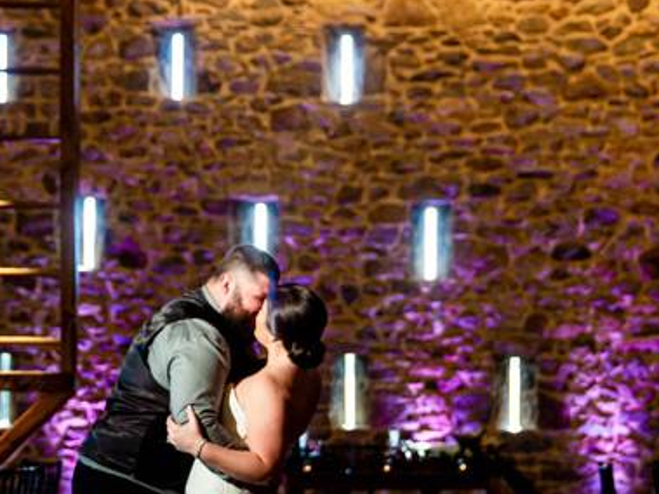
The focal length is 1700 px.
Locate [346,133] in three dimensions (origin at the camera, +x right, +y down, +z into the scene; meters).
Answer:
(0.14, -0.89, 13.26)

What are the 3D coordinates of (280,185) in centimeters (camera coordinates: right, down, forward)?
(-38, -48, 1326)

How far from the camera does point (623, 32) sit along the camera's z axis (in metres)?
13.2

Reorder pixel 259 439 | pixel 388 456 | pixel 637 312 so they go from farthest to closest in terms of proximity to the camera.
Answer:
pixel 637 312 → pixel 388 456 → pixel 259 439

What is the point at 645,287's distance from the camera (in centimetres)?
1310

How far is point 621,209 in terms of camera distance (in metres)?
13.2

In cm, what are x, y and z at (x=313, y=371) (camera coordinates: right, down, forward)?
(-5, 38, 516)

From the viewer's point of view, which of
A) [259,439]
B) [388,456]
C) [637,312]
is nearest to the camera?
[259,439]

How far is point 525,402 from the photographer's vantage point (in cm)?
1312

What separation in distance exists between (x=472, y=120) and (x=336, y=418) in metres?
2.53

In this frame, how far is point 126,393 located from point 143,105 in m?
8.10

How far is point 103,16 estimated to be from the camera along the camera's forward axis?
1330 cm

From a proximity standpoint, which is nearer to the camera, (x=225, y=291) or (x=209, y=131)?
(x=225, y=291)

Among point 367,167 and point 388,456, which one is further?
point 367,167

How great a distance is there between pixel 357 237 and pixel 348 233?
0.07m

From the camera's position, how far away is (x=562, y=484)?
42.5ft

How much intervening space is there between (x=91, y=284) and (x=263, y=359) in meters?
7.89

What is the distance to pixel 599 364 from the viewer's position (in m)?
13.1

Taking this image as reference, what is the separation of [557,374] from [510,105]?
2116 millimetres

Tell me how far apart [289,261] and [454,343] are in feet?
4.69

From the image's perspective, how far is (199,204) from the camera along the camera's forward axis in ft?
43.5

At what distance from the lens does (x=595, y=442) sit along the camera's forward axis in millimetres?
13006
